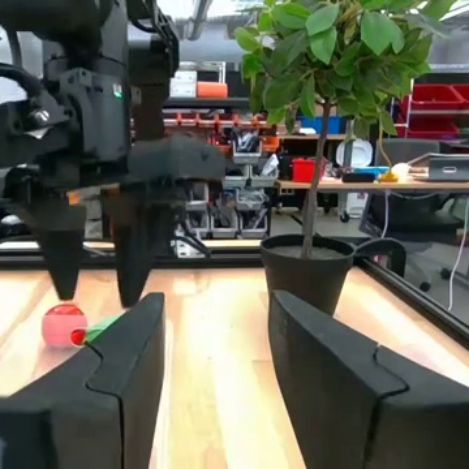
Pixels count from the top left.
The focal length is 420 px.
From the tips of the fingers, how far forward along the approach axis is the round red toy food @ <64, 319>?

31.7cm

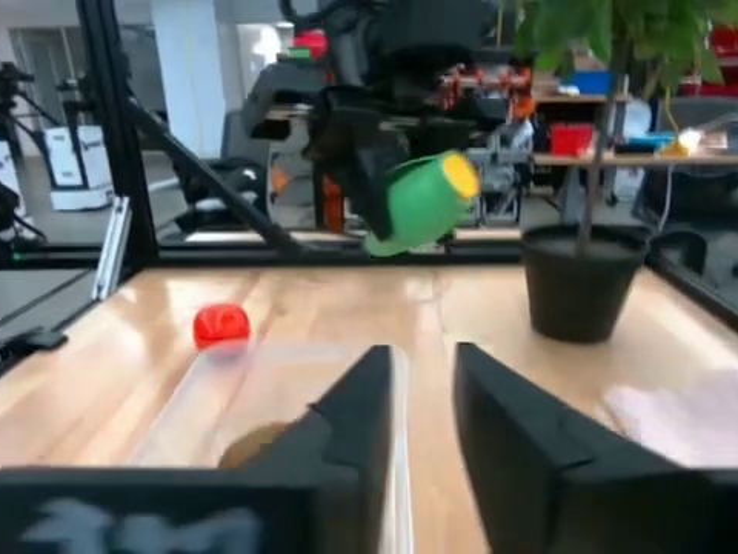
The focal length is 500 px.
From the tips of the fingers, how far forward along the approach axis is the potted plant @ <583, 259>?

32.6cm

